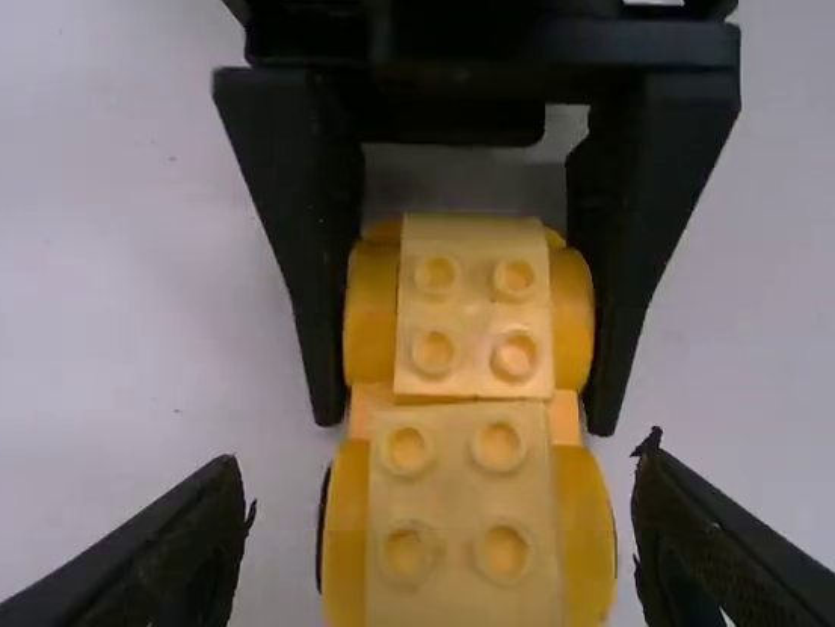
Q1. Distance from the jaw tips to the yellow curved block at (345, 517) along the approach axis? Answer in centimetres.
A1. 1 centimetre

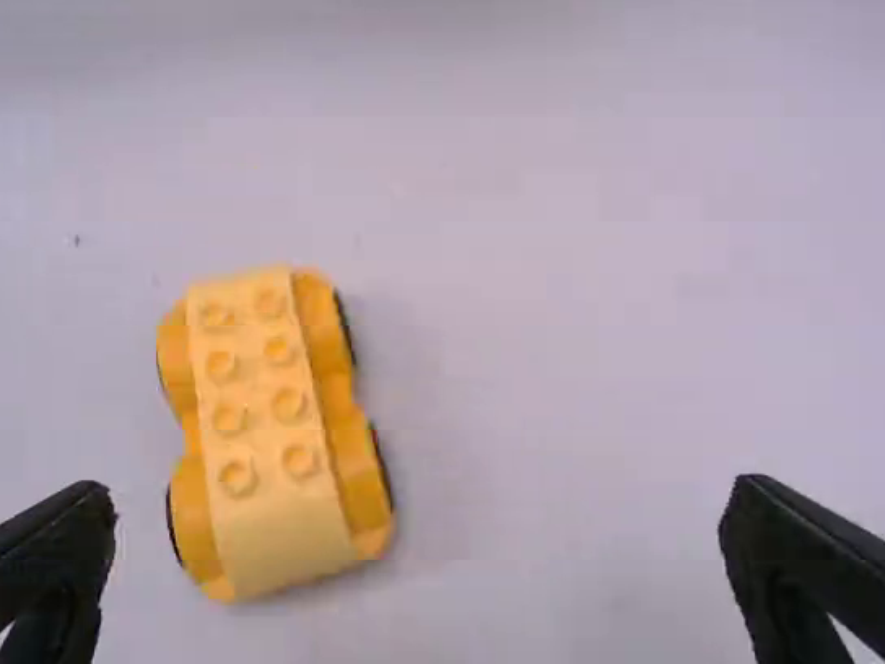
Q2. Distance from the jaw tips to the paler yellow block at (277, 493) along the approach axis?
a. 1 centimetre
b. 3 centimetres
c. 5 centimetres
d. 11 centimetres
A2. c

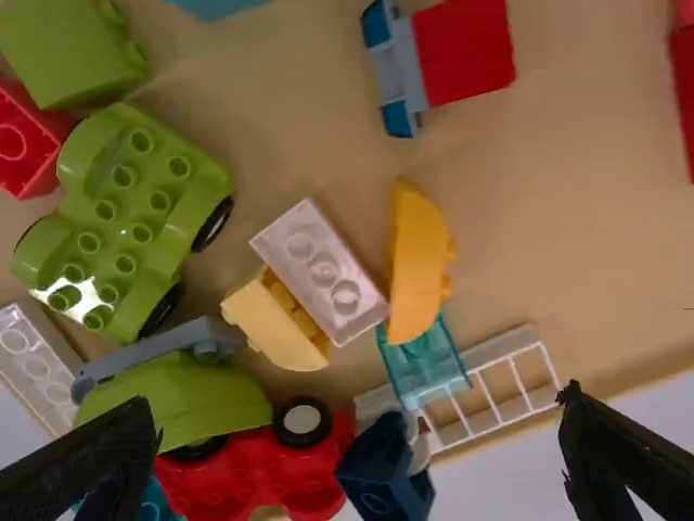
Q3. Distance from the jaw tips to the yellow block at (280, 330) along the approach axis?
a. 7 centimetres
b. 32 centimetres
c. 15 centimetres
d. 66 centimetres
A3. a

